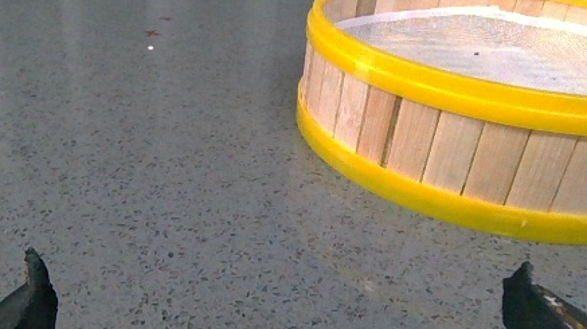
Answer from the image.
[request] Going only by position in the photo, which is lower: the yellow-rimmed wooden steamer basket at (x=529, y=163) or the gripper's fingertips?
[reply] the gripper's fingertips
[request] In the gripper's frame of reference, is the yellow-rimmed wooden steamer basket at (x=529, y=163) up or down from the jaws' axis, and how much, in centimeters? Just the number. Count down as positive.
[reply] 3.3
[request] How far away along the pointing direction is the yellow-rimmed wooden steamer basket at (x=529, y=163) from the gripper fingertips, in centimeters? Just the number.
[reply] 11.5
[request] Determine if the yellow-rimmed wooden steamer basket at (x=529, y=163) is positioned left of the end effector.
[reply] nope
